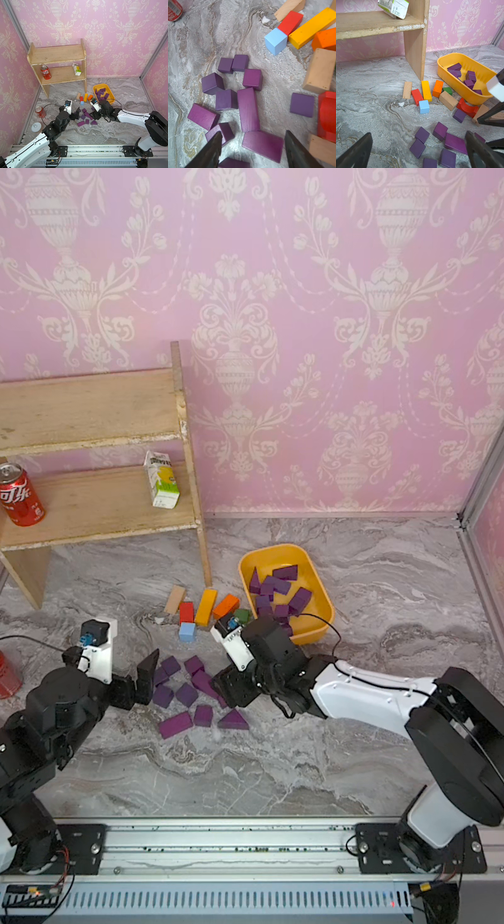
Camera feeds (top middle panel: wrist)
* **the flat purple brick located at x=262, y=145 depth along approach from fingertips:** 0.025 meters.
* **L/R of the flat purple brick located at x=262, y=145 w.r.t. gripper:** Right.
